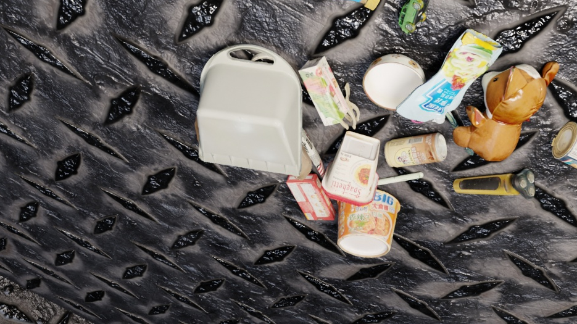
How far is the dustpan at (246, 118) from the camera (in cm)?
114.2
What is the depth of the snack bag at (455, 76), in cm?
97.1
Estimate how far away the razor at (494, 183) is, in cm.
117.4
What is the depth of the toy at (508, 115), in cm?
98.7
